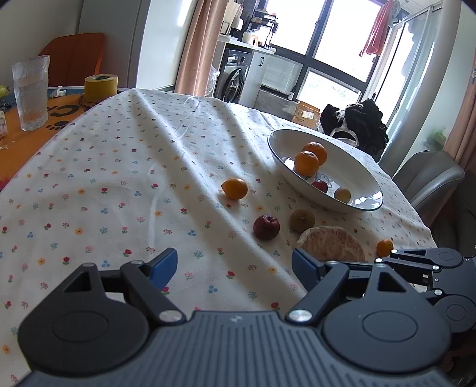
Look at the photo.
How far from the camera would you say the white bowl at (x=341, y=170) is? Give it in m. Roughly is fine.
Its depth is about 0.37 m.
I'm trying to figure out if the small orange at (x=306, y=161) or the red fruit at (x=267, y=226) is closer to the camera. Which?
I'd say the red fruit.
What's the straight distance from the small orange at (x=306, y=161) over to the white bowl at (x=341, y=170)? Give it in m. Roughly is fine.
Roughly 0.11 m.
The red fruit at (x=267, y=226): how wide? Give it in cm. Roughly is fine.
It's about 3 cm across.
